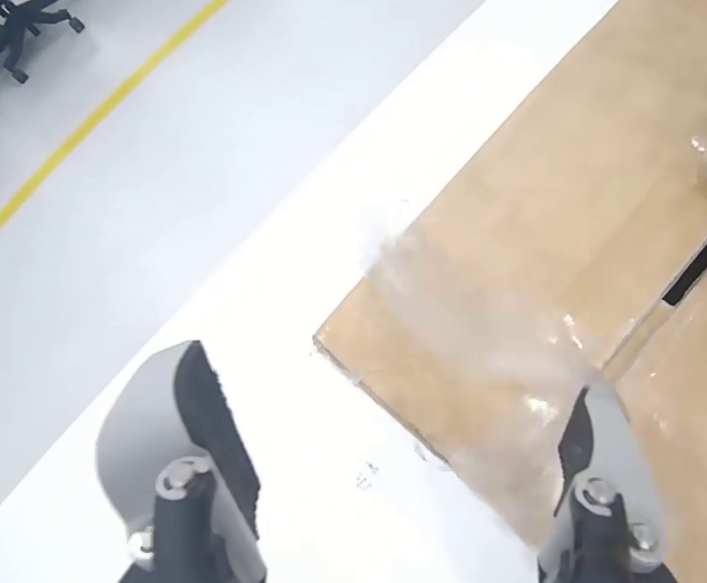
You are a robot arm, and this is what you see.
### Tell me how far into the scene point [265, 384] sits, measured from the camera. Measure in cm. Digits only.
41.4

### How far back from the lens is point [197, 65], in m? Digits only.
1.893

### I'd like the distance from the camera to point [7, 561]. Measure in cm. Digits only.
42.6

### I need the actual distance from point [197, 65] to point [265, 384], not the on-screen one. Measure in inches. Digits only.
72.5

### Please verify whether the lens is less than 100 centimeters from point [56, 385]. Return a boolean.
False

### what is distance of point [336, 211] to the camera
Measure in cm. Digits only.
47.6

